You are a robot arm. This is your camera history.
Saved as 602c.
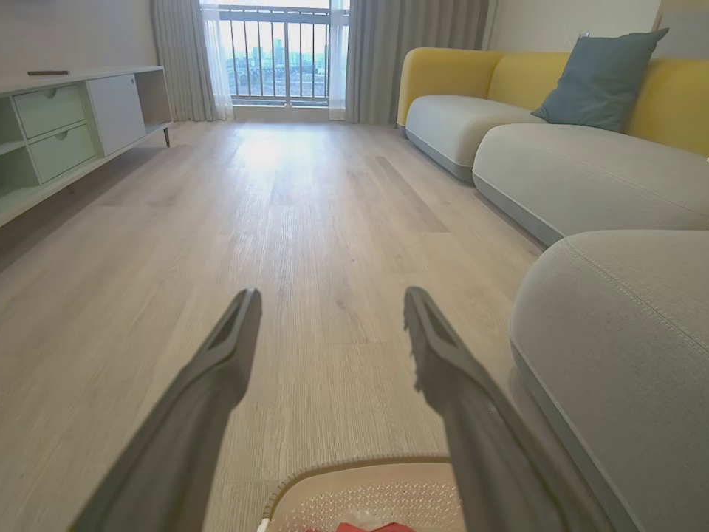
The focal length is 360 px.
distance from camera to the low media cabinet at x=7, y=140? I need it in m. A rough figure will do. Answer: approx. 1.0 m
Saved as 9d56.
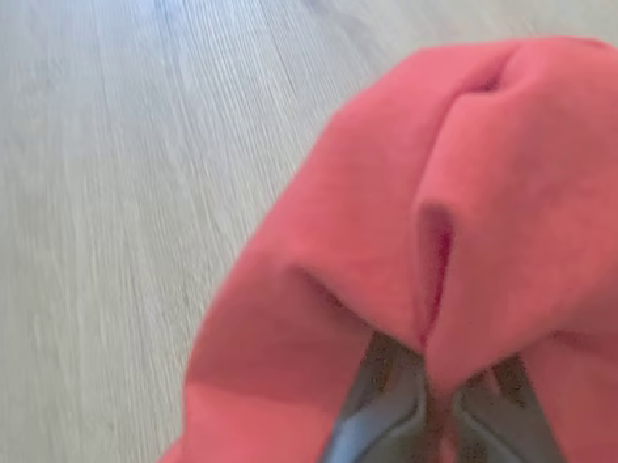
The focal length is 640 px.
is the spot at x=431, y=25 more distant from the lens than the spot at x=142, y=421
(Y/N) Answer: Y
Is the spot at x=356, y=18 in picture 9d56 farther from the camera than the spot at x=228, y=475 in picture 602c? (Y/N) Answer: Y
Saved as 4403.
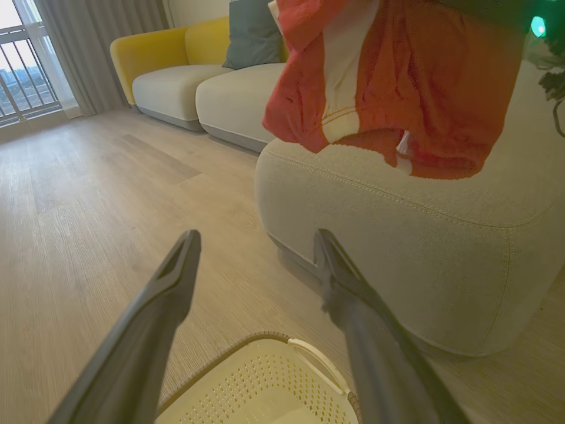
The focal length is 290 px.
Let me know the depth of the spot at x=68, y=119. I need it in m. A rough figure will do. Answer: approx. 3.0 m
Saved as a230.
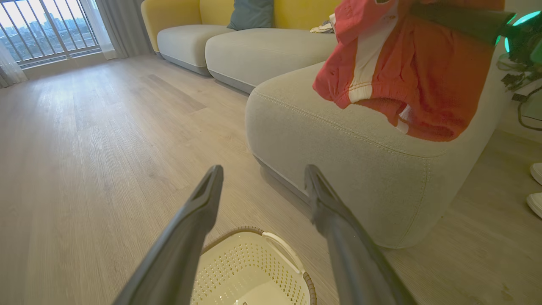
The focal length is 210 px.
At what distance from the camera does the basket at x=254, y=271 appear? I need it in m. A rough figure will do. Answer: approx. 0.5 m
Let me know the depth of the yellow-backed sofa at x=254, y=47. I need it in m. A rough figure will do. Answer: approx. 1.2 m
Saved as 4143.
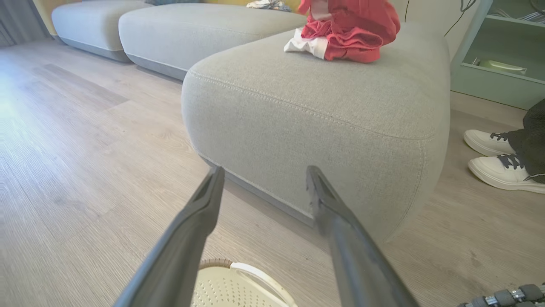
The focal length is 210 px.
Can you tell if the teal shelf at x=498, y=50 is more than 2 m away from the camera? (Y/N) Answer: N
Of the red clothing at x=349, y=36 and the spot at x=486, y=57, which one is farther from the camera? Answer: the spot at x=486, y=57
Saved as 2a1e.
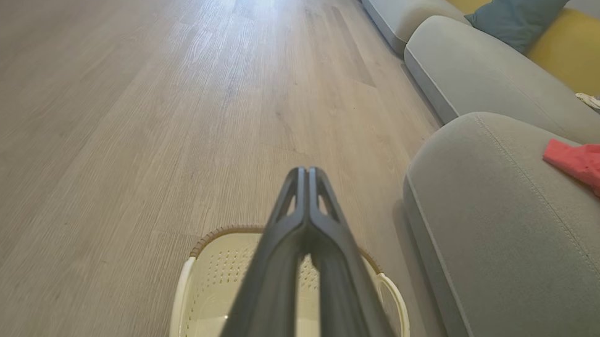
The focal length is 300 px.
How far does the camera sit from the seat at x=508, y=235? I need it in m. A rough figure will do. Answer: approx. 0.5 m
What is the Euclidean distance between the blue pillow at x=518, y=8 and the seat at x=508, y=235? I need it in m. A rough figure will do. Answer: approx. 1.7 m
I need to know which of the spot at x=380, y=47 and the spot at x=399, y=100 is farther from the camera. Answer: the spot at x=380, y=47
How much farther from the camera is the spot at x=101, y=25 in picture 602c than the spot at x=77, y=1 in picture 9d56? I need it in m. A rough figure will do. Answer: 1.2 m
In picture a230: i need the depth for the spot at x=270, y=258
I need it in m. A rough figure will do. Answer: approx. 0.5 m
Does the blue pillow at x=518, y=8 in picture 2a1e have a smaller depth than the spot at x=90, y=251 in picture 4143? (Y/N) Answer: N
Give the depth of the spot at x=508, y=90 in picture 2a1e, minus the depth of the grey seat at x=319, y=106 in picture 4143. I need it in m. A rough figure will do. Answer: 0.7 m
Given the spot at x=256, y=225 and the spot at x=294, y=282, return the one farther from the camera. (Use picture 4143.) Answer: the spot at x=256, y=225
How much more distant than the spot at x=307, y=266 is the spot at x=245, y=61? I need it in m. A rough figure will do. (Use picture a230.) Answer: approx. 0.8 m
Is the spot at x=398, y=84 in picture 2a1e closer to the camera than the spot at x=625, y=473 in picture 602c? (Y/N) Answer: N
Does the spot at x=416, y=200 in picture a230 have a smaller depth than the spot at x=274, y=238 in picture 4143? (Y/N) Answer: Y
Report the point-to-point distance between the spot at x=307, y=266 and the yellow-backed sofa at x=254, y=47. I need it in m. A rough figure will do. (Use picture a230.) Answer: approx. 1.1 m
